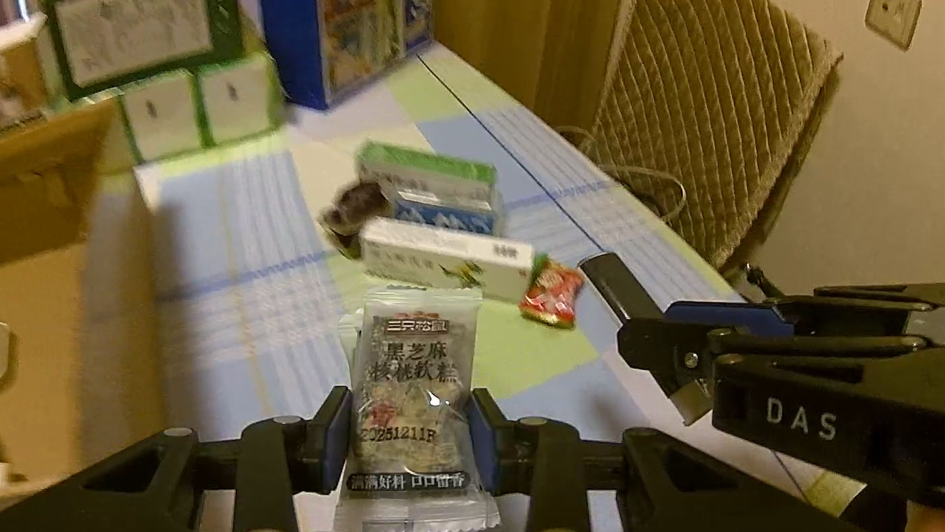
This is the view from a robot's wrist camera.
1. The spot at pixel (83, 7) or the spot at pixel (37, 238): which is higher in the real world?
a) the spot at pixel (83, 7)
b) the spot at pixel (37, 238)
a)
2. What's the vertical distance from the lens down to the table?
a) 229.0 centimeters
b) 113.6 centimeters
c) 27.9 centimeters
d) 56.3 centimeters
c)
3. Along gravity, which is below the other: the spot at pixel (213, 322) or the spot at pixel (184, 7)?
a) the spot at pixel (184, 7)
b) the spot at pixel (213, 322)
b)
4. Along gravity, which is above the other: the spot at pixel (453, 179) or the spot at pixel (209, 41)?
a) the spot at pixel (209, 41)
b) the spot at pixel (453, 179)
a)
